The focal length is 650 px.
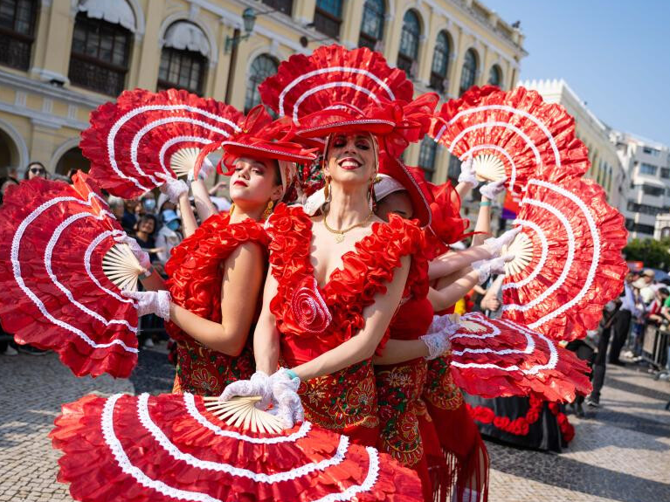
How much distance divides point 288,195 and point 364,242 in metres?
0.79

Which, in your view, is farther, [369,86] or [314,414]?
[369,86]

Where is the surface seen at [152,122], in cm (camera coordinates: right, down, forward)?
(-97, -68, 345)

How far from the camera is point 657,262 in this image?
64481 millimetres

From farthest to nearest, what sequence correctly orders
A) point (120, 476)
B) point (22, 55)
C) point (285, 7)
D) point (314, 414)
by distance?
point (285, 7)
point (22, 55)
point (314, 414)
point (120, 476)

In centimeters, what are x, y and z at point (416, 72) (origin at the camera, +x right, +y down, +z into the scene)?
(320, -701, 2549)

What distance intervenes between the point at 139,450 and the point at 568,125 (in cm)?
287

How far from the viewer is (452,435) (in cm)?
325

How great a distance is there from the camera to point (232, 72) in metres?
19.0

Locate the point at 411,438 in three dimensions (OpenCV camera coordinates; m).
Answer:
(0.32, 0.77, 2.66)

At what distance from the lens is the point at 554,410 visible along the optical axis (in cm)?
597

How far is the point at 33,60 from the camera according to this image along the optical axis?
578 inches

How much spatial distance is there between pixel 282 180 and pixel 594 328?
1681mm

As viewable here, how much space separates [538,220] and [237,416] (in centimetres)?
215

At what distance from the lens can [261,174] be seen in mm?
2684

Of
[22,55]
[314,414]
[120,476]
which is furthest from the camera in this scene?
[22,55]

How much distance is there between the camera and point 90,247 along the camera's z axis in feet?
8.76

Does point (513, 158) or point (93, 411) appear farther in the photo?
point (513, 158)

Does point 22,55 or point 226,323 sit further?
point 22,55

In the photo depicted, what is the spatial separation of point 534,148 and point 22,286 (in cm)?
273

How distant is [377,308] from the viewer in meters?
2.32

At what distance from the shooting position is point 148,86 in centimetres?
1655

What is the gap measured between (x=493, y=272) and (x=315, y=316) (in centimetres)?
154
